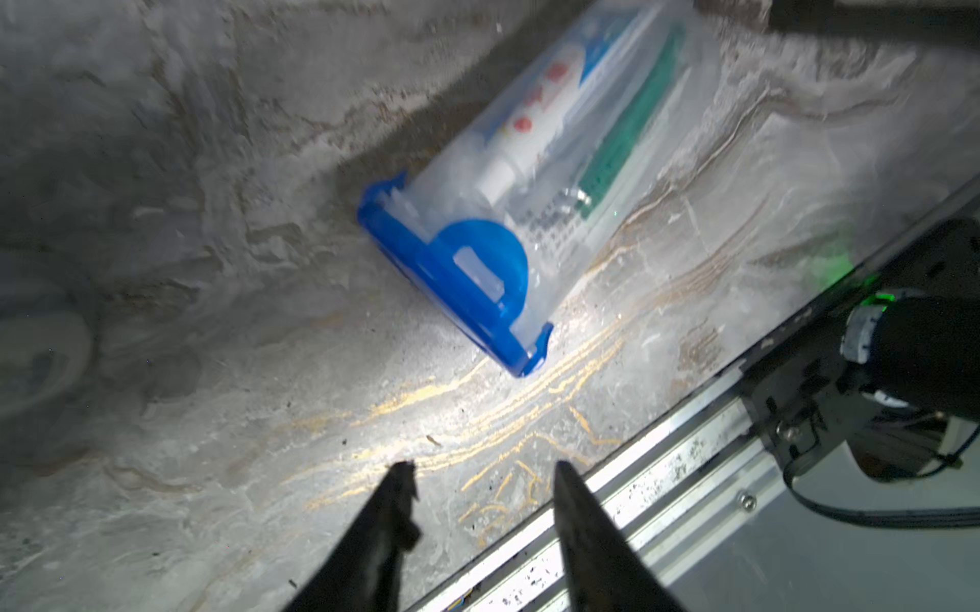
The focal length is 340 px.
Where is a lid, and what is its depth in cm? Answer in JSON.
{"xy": [467, 269], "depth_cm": 11.1}
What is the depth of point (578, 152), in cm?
12.7
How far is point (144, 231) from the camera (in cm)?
16.4
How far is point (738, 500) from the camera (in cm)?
22.4
